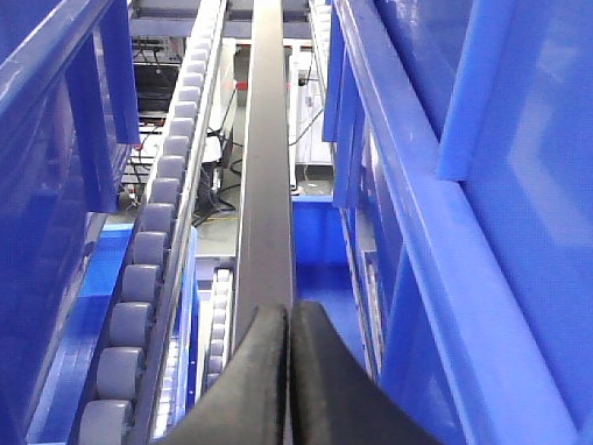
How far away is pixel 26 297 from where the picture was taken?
11.22 inches

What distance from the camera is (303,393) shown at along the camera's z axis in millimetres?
93

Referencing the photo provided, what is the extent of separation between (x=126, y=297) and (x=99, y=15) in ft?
0.599

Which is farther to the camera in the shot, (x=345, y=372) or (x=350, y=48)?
(x=350, y=48)

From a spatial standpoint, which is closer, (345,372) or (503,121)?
(345,372)

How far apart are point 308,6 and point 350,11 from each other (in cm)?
67.1

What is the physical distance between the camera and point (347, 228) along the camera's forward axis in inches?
20.42

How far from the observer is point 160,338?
1.255 feet

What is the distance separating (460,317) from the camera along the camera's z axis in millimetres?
161

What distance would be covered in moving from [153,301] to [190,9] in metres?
0.650

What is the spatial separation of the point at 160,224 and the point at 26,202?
18.0cm

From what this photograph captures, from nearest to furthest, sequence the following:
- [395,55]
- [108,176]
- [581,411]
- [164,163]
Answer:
[581,411] < [395,55] < [108,176] < [164,163]

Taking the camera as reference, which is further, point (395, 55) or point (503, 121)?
point (395, 55)

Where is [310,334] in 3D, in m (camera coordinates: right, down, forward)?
(0.002, 0.020, 0.102)

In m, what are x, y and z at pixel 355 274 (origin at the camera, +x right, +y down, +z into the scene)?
(0.050, 0.043, 0.486)

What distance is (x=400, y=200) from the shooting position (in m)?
0.205

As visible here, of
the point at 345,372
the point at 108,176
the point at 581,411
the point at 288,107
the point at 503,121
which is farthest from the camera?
the point at 288,107

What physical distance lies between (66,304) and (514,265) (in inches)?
10.97

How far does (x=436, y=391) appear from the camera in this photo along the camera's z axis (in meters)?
0.220

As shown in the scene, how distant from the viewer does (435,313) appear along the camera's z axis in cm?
16.9

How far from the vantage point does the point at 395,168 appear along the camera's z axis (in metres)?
0.212

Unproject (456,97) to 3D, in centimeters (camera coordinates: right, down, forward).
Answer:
(5.1, -4.0, 18.5)

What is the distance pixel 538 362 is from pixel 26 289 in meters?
0.237
